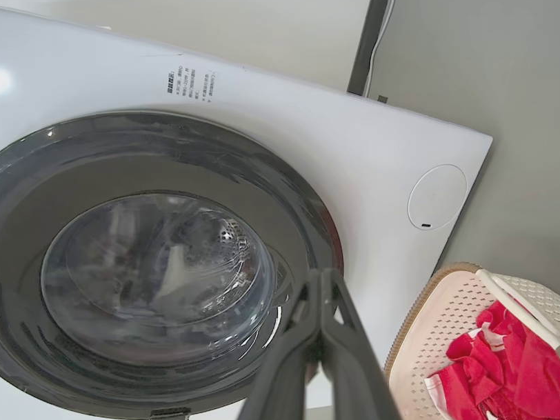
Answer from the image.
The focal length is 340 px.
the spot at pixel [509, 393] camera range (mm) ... 386
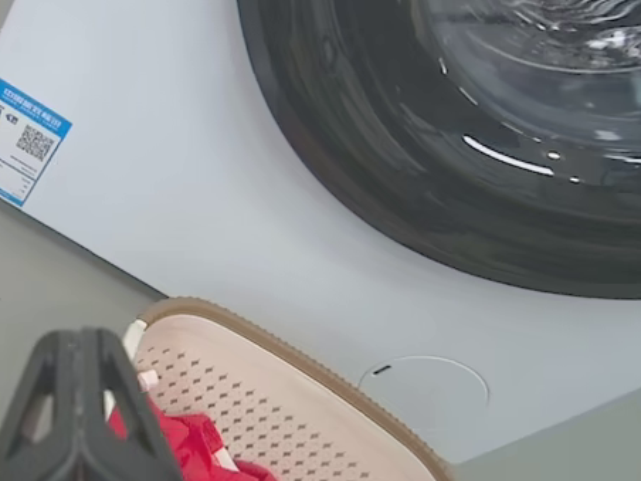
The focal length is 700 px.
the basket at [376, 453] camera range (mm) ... 540
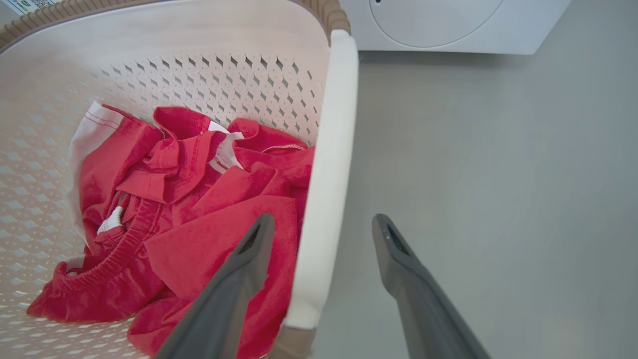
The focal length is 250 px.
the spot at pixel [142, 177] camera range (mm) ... 197
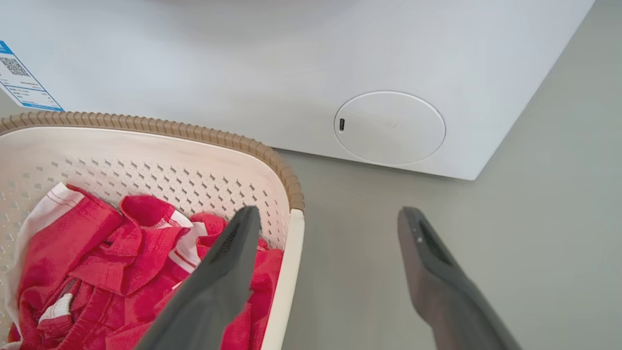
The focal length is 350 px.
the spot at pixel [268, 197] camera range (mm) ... 255
